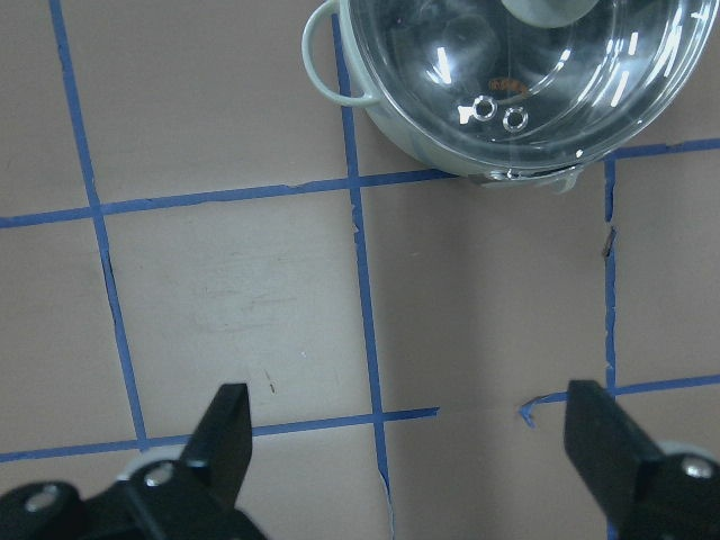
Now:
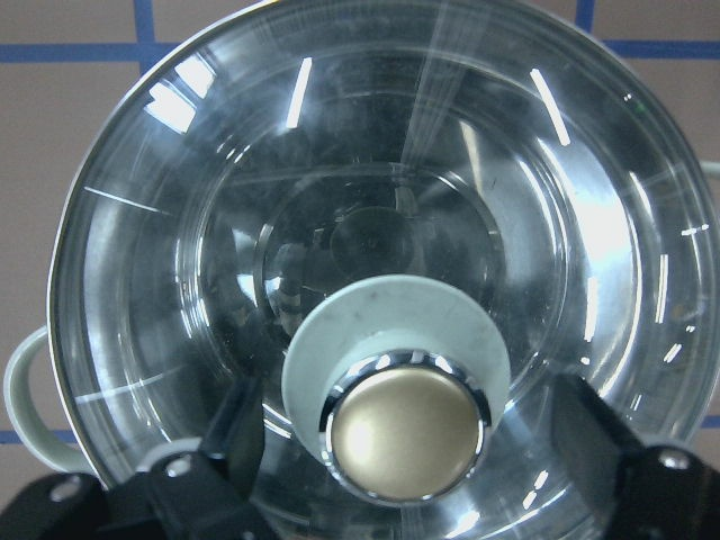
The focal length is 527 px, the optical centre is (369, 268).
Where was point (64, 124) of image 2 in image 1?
out of view
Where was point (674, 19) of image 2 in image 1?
out of view
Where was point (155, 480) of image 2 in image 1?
on the gripper
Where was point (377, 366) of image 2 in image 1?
out of view
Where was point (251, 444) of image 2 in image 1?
on the gripper
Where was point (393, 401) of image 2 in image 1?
out of view
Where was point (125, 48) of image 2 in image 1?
out of view
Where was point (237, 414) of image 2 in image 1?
on the gripper
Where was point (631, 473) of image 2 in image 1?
on the gripper
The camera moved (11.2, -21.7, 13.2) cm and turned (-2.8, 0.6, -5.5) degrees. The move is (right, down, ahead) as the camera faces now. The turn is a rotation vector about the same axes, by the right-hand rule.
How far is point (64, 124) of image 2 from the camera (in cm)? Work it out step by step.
Match in image 1: out of view, so can't triangulate
Estimated depth: about 30.0 cm
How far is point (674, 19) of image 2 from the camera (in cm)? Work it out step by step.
Match in image 1: out of view, so can't triangulate
Estimated depth: about 29.3 cm
